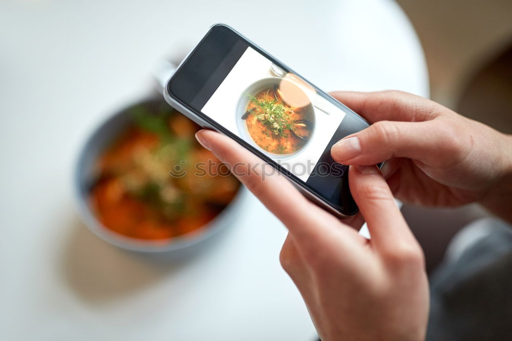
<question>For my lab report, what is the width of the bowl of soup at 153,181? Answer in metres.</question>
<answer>0.148 metres</answer>
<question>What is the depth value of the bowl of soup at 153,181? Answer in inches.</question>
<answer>15.0 inches</answer>
